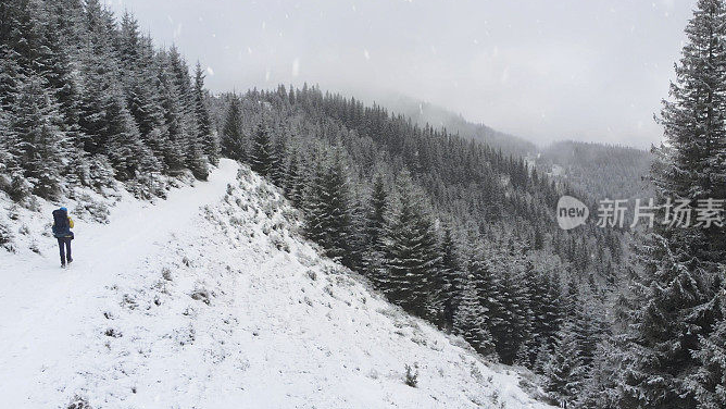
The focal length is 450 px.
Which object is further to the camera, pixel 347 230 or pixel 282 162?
pixel 282 162

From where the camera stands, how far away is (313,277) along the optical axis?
2340 cm

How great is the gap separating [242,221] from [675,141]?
22053mm

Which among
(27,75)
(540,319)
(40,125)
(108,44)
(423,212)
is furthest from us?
(540,319)

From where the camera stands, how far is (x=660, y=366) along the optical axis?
16373 millimetres

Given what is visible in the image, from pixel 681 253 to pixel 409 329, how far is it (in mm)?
12762

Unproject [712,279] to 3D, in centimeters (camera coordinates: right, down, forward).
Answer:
(1258, 269, 1604)

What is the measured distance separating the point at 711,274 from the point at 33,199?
24.2 m

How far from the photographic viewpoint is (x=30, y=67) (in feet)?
71.6

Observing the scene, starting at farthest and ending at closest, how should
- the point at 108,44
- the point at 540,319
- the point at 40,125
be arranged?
the point at 540,319 → the point at 108,44 → the point at 40,125

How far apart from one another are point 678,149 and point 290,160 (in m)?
42.6

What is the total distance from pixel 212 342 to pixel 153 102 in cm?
2576

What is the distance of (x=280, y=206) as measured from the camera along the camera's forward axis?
41.5 meters

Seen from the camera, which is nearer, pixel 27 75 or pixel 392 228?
pixel 27 75

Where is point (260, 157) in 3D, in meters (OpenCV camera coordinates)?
(-13.39, -6.13, 58.14)

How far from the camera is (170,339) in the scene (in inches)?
415

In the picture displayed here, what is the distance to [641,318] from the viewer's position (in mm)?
17104

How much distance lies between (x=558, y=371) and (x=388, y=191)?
2421 cm

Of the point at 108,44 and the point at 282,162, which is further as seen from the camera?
the point at 282,162

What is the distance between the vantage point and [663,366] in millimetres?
16668

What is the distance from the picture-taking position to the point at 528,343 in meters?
49.4

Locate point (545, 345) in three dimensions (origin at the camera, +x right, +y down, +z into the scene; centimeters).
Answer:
(1985, 1538, 4847)

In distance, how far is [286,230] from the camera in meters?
33.1
